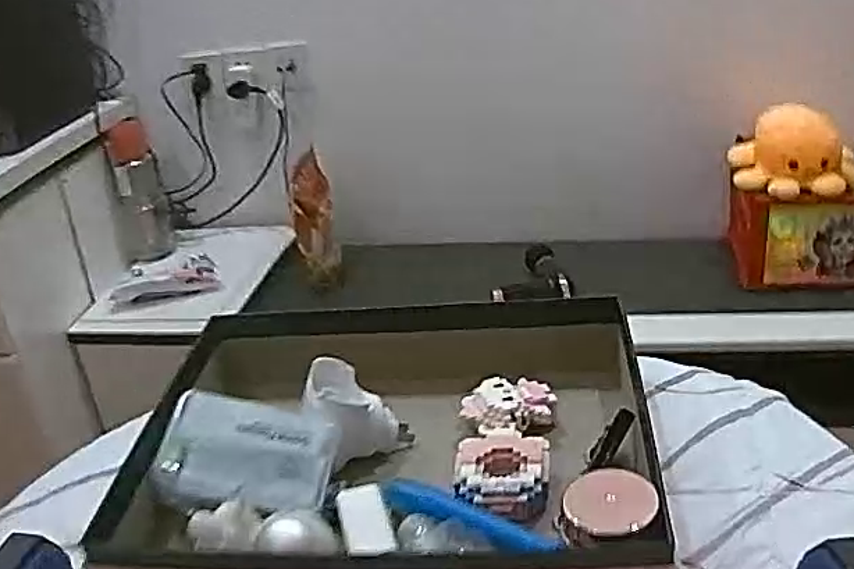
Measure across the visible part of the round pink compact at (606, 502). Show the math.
True size ≈ 4.5 cm
Endpoints: (562, 502), (659, 502)
Apparent size = 659 - 562 = 97 px
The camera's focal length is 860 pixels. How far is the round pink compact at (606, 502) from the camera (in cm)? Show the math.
Distance from the camera = focal length × true size / apparent size = 860 × 4.5 / 97 = 39.9 cm
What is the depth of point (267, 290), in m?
1.464
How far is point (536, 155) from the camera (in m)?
1.492
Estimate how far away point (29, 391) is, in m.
1.258
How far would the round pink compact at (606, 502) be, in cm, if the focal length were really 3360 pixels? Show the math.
Distance from the camera = focal length × true size / apparent size = 3360 × 4.5 / 97 = 155.9 cm
